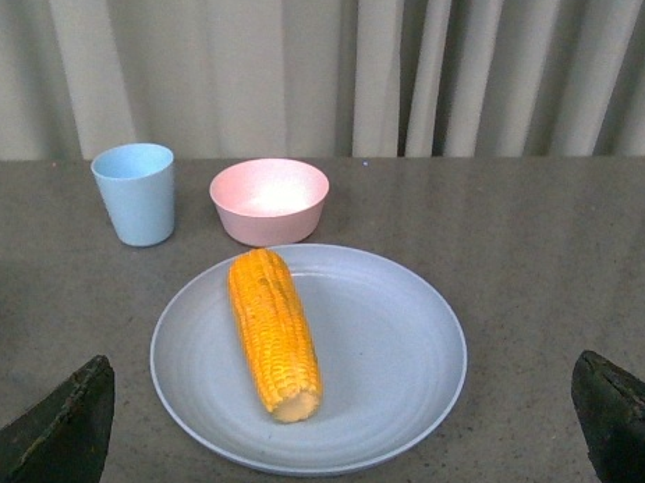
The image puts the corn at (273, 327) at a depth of fifteen inches.
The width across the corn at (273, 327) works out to two inches.
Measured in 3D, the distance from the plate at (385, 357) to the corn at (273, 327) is four inches.
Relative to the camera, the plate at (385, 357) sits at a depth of sixteen inches.
